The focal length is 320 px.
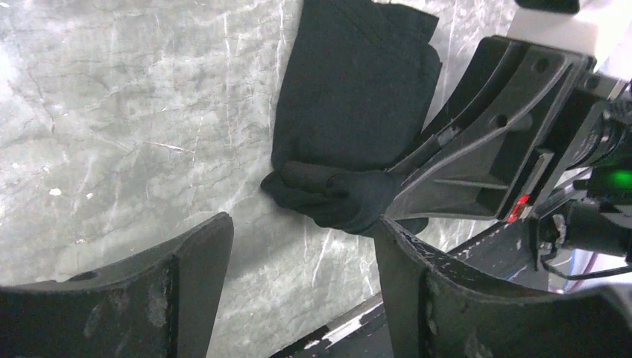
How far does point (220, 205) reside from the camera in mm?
164

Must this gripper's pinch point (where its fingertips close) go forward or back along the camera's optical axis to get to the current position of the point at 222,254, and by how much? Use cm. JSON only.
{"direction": "back", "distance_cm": 1.8}

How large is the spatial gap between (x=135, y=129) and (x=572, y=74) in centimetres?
21.3

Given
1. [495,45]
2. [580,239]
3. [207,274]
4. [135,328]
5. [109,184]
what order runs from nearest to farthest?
1. [135,328]
2. [207,274]
3. [109,184]
4. [495,45]
5. [580,239]

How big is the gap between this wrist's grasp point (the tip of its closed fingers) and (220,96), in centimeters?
7.3

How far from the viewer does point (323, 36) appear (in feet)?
0.620

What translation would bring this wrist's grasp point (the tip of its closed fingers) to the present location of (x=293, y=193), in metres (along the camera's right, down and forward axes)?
(-0.006, -0.011, 0.027)

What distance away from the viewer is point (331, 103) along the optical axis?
0.198 meters

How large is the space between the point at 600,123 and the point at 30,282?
0.988ft

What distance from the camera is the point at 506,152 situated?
18.9cm

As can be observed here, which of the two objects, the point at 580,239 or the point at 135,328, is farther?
the point at 580,239

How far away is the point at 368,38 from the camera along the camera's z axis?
20.8 centimetres

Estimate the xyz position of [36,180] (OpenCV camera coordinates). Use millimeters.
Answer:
(-106, 0, 122)

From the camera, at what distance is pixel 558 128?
0.181 metres

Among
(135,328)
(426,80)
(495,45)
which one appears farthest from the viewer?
(426,80)

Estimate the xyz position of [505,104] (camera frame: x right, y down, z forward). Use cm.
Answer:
(10.3, -4.2, 17.3)

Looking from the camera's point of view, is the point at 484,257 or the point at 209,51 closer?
the point at 209,51

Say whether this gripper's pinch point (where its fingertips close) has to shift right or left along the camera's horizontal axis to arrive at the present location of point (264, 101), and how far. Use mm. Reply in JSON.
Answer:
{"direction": "left", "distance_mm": 21}

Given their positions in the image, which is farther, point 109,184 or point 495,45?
point 495,45

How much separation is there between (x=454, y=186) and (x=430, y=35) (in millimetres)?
124

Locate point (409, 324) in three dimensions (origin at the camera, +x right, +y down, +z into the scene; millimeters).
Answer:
(27, 41, 92)

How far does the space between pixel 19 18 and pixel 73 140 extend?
0.046 meters

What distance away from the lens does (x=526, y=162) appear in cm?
18.4

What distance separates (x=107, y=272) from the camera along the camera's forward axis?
0.080 meters

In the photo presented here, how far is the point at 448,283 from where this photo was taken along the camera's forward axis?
70mm

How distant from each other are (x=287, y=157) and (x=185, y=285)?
0.328 feet

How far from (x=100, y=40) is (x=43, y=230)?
0.260 feet
